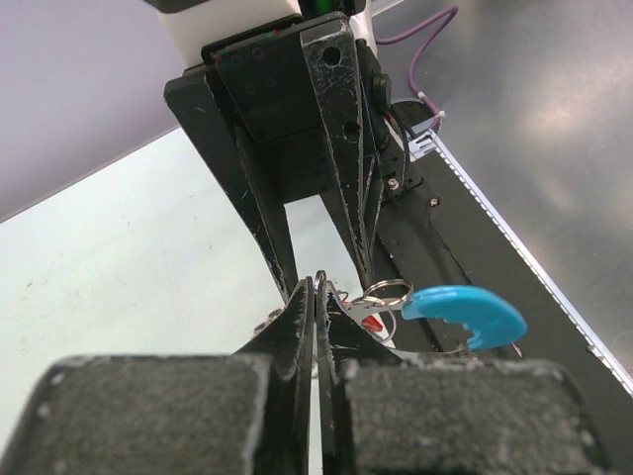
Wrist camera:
- Distance of point (316,47) from the lens? Answer in millimetres. Reply in plain English.
- About 158 mm from the camera.
- Give me the depth of point (388,189). Answer in millimetres. Reply in plain English.
- Roughly 472 mm.
- Answer this for the image: point (462,140) closer to the camera than point (473,22)? Return a boolean.
- true
- Determine whether point (405,92) or point (296,34) is closer to the camera. Reply in plain English.
- Pretty sure it's point (296,34).
- What is the true 3D distance from point (388,189) to point (296,34)? Answer in millimetres. Reply in plain English.
- I'd say 323 mm.
- Determine whether point (511,318) is located at a distance greater than 90 mm from the camera. Return a boolean.
- true
